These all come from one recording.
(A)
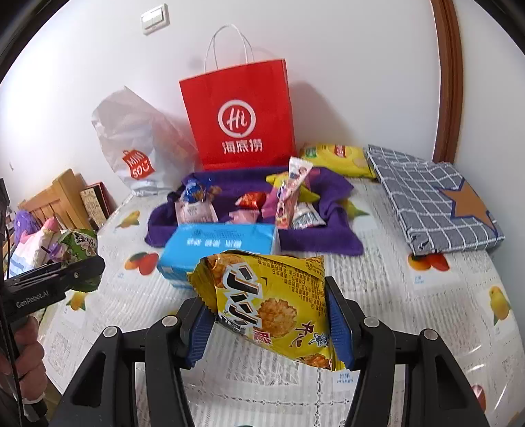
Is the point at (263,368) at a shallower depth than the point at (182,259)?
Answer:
yes
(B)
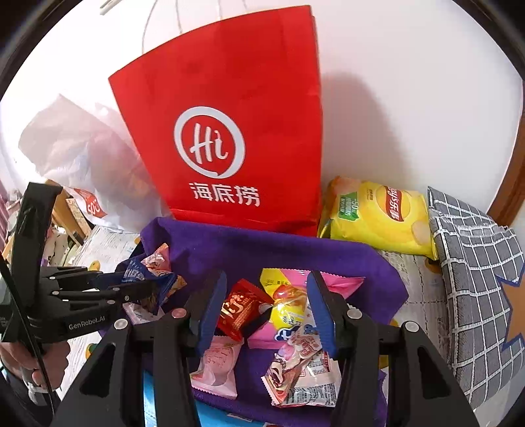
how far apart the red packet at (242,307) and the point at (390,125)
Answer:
approx. 32.1cm
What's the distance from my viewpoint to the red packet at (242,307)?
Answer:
approx. 20.2cm
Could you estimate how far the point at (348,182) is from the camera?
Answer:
approx. 28.0cm
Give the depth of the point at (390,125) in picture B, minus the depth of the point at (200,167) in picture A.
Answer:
-31.4cm
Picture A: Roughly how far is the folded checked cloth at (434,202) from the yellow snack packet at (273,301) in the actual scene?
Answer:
approx. 41.6cm
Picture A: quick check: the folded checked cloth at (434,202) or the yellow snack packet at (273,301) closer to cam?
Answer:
the yellow snack packet
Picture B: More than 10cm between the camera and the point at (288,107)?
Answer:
yes
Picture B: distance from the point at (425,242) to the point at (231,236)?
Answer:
approx. 27.8cm
